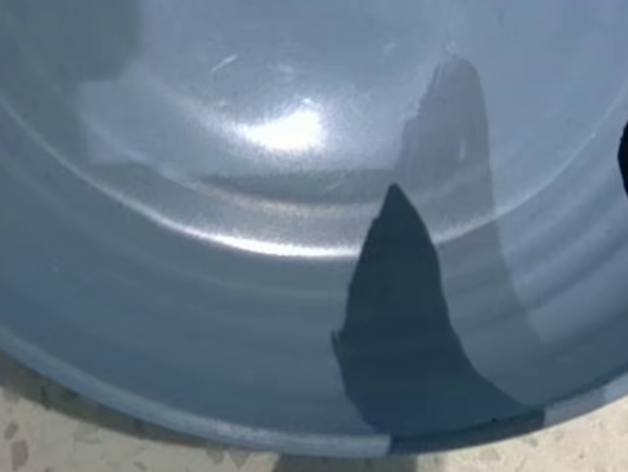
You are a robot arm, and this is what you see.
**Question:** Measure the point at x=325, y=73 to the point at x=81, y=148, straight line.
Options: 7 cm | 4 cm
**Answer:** 4 cm

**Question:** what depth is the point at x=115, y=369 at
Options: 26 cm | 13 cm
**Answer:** 13 cm

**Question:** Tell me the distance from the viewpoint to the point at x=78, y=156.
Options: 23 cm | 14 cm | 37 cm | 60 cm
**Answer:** 14 cm

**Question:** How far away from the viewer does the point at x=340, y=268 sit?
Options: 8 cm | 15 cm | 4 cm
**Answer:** 15 cm

